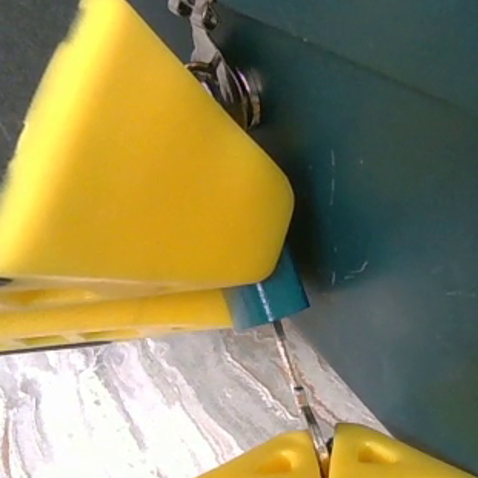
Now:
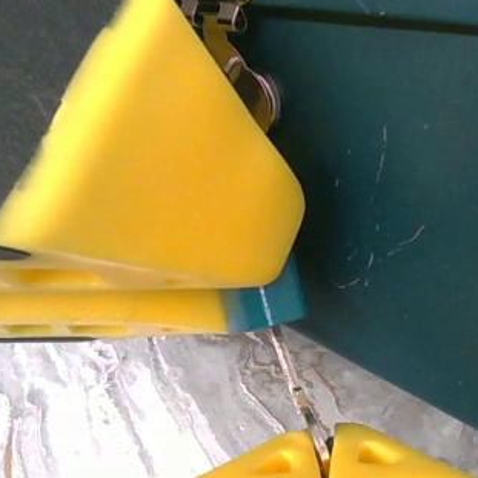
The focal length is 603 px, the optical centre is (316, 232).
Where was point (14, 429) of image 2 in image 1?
[10, 419]
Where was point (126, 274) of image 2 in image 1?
moved
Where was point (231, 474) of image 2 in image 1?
on the gripper
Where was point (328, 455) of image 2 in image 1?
on the gripper
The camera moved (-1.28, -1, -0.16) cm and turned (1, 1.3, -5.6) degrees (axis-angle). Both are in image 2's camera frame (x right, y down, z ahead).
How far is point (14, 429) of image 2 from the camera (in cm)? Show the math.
Same point in image 1: (10, 419)
Lens distortion: small
Corrected for the turn = (10, 419) rotated by (-1, -1.3, 5.6) degrees = (-27, 401)
Shift in x = -27 - 14 = -41 px
Pixels from centre = -27 - 316 = -343 px
Depth = (focal length * move right - pixels from centre * move ahead) / shift = (603 * (-1.28) - (-343) * (-0.16)) / (-41) = (-771.84 - 54.88) / (-41) = -826.72 / (-41) = 20.2 cm
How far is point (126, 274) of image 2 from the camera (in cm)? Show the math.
Same point in image 1: it moved, so can't triangulate
Estimated depth ≈ 6.8 cm
